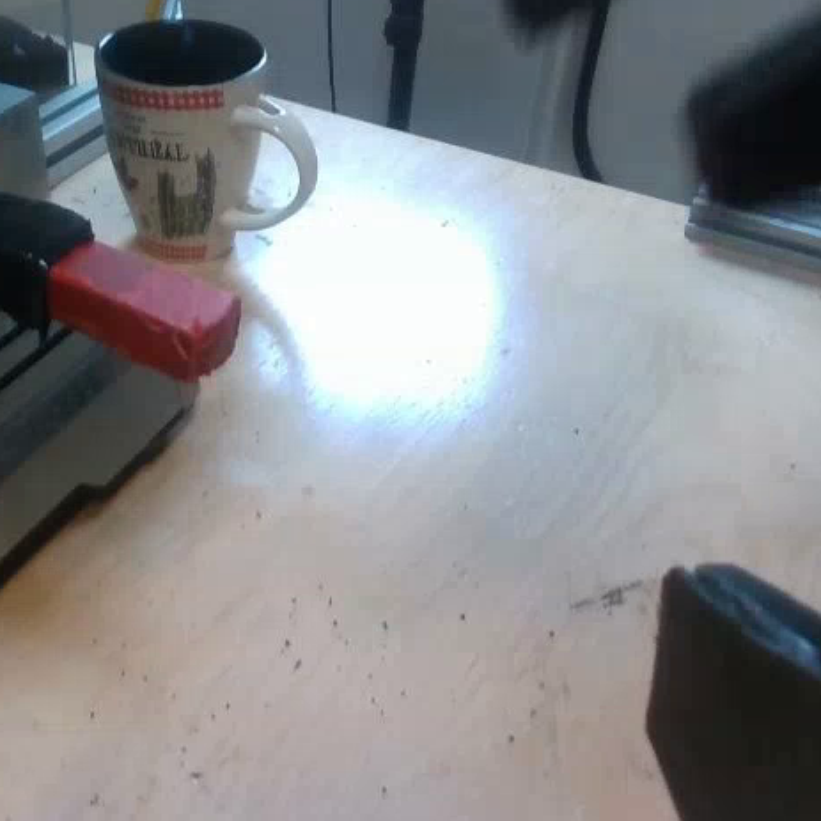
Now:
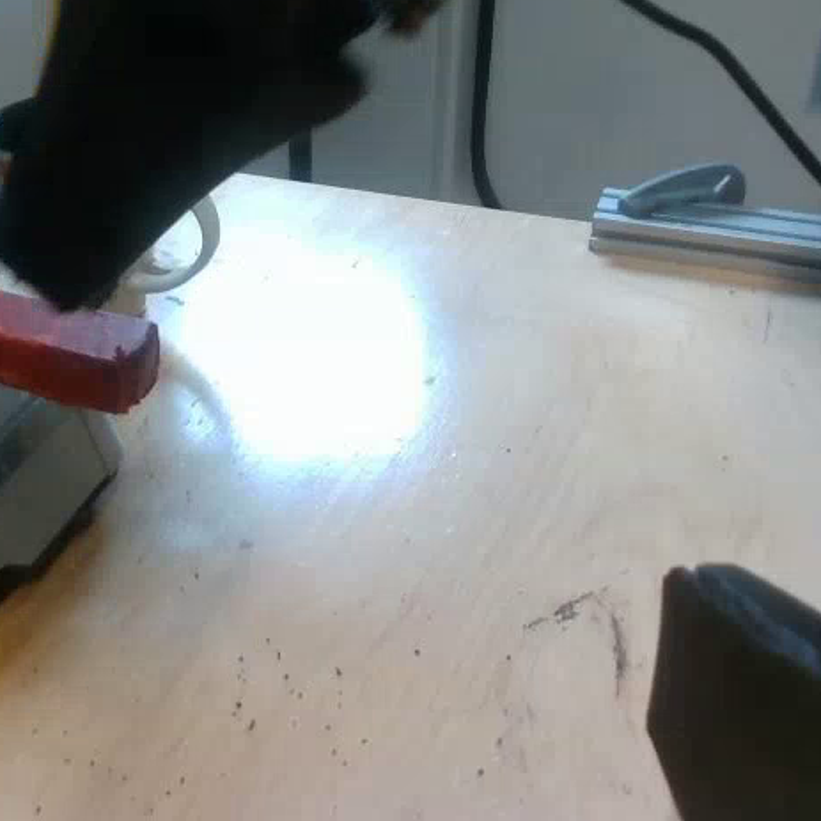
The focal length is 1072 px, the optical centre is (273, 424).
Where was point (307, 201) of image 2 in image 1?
[405, 152]
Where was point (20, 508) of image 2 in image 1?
[100, 430]
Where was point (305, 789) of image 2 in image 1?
[342, 731]
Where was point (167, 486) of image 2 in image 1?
[239, 425]
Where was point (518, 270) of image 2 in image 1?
[609, 249]
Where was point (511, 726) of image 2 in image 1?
[545, 699]
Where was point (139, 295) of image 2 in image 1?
[230, 231]
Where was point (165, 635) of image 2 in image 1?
[224, 568]
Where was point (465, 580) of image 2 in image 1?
[517, 554]
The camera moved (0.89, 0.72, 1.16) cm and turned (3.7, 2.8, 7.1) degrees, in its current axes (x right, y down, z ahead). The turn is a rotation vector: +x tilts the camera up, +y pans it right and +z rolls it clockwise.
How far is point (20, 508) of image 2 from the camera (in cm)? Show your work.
Same point in image 1: (100, 430)
Lens distortion: small
With the camera's turn undone = (100, 430) rotated by (-3.7, -2.8, -7.1) degrees = (52, 524)
Parallax in x = 52 - 20 = 32 px
Pixels from centre = 52 - 273 = -221 px
Depth = (focal length · move right - pixels from centre · move ahead) / parallax = (1072 · 0.89 - (-221) · 1.16) / 32 = (954.08 - (-256.36)) / 32 = 1210.44 / 32 = 37.8 cm
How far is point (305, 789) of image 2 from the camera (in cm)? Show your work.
Same point in image 1: (342, 731)
Lens distortion: small
With the camera's turn undone = (342, 731) rotated by (-3.7, -2.8, -7.1) degrees = (333, 798)
Parallax in x = 333 - 305 = 28 px
Pixels from centre = 333 - 273 = 60 px
Depth = (focal length · move right - pixels from centre · move ahead) / parallax = (1072 · 0.89 - 60 · 1.16) / 28 = (954.08 - 69.6) / 28 = 884.48 / 28 = 31.6 cm
